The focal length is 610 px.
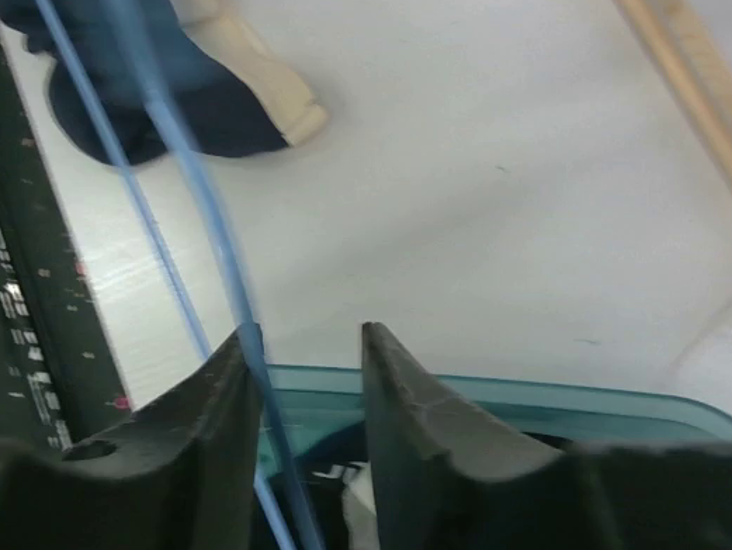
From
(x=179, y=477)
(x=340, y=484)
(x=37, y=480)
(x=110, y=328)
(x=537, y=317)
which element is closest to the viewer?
(x=37, y=480)

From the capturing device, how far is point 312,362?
0.419 meters

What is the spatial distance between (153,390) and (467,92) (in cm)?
31.5

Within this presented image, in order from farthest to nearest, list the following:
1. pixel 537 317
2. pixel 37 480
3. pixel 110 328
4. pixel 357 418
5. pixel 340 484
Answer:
pixel 537 317 → pixel 110 328 → pixel 357 418 → pixel 340 484 → pixel 37 480

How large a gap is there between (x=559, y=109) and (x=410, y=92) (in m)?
0.113

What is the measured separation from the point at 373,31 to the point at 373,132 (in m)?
0.083

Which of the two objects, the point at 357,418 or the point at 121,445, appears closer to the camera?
the point at 121,445

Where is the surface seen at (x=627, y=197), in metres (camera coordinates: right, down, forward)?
(0.191, -0.057, 0.461)

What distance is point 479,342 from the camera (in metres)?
0.432

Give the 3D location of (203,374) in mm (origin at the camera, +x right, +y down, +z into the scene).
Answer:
(-29, 17, 105)

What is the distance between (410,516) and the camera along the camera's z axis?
6.7 centimetres

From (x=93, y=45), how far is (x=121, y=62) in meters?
0.026

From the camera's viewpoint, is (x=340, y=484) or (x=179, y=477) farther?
(x=340, y=484)

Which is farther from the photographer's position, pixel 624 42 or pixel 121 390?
pixel 624 42

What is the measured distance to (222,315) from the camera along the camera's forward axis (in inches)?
16.50

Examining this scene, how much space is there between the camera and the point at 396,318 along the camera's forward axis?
430mm

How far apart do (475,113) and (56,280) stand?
333 mm

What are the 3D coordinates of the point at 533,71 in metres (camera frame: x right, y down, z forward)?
(0.127, -0.156, 0.472)

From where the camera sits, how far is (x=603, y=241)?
0.454 m

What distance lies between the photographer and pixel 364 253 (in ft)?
1.428

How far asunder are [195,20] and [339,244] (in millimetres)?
196

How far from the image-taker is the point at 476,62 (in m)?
0.469

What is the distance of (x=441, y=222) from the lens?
44.4cm
